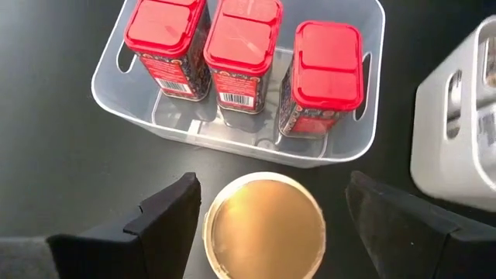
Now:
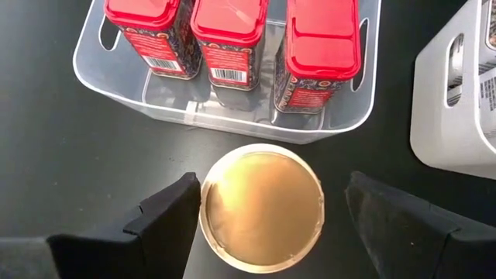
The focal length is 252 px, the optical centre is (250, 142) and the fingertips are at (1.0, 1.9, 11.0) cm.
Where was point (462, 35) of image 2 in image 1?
[460, 71]
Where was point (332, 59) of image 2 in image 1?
[336, 91]
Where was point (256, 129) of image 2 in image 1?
[259, 152]
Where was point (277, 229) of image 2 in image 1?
[278, 257]
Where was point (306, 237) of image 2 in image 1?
[307, 265]
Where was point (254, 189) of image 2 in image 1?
[257, 216]
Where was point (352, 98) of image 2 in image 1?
[354, 127]
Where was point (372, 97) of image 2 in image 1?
[374, 128]
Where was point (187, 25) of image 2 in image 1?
[200, 52]
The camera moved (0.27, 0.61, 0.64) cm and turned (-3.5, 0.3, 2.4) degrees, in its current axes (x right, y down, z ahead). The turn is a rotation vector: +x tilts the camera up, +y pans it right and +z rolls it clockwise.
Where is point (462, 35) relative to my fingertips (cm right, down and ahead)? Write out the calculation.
Same point in image 1: (460, 71)
Lens distortion: small, but the shift is too small to rely on once the turn is undone
Depth ≈ 18.7 cm
Right of the camera ≈ 16.0 cm
Down from the camera ≈ -8.0 cm
From the fingertips = (right, down, depth) - fingertips = (16.0, -8.0, 18.7) - (1.0, 1.9, 11.0) = (15.0, -9.9, 7.7) cm
Between the fingers? no
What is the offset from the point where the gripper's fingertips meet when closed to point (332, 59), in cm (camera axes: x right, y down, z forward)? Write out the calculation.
Same point in image 1: (336, 91)
Lens distortion: small
With the camera's turn undone = (336, 91) rotated by (3.5, -0.3, -2.4) degrees = (333, 71)
Shift in y = 71 - 59 = 12 px
Pixels from centre = 71 - 142 = -71 px
Depth = (focal length * move down - pixels from centre * move ahead) / shift = (252 * 0.61 - (-71) * 0.64) / 12 = (153.72 - (-45.44)) / 12 = 199.16 / 12 = 16.6 cm
Right of the camera = (x - centre x) * depth / focal length = (332 - 250) * 16.6 / 252 = 5.4 cm
Down from the camera = (y - centre y) * depth / focal length = (59 - 142) * 16.6 / 252 = -5.5 cm
From the fingertips = (right, down, depth) - fingertips = (5.4, -5.5, 16.6) - (1.0, 1.9, 11.0) = (4.4, -7.4, 5.6) cm
Between the fingers? no
